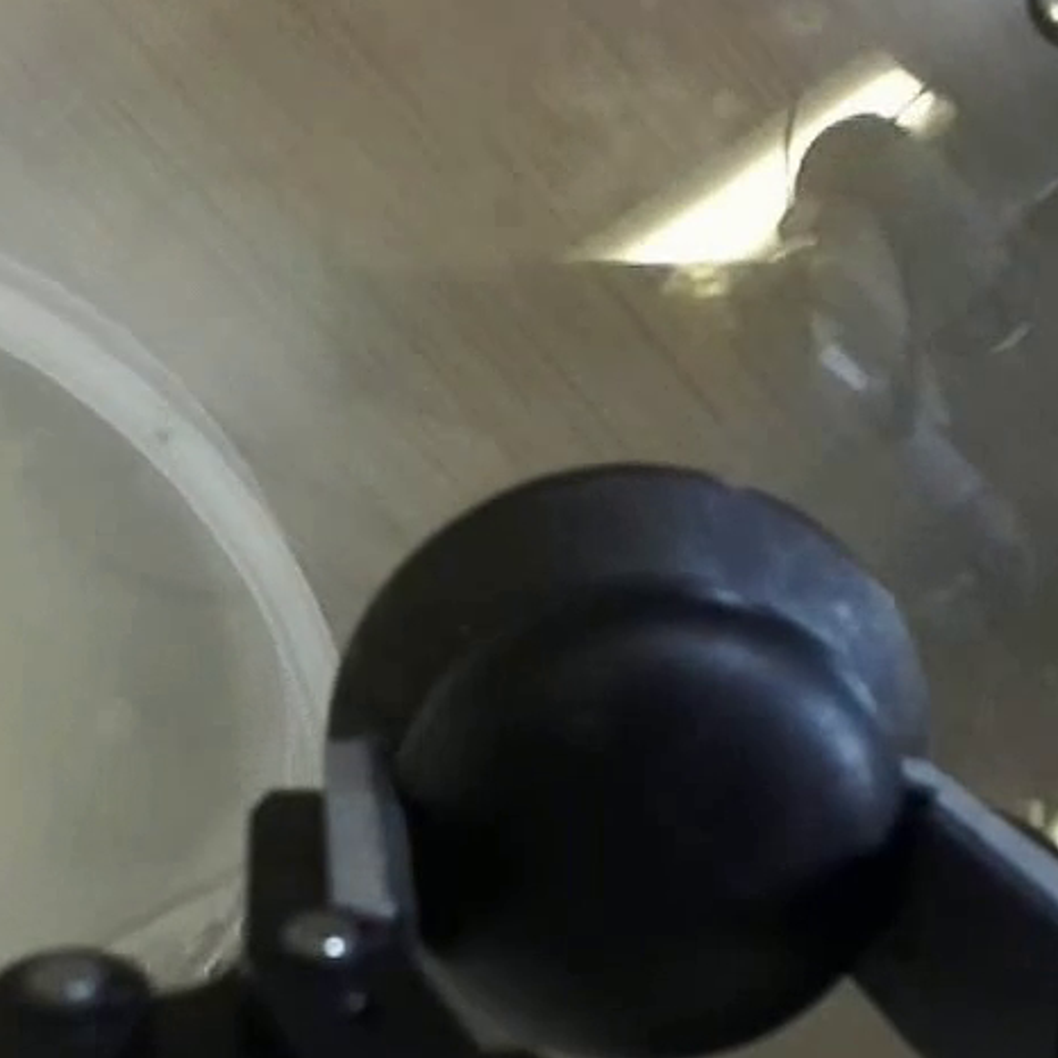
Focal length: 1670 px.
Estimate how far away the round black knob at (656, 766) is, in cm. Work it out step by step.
Real size ≈ 5.8 cm
Endpoints: (536, 482), (769, 1032)
Apparent size = √((769 - 536)² + (1032 - 482)²) = 597 px
Depth = focal length × real size / apparent size = 1670 × 5.8 / 597 = 16.2 cm
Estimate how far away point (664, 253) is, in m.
0.338
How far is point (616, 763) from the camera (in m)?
0.149
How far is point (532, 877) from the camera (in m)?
0.151
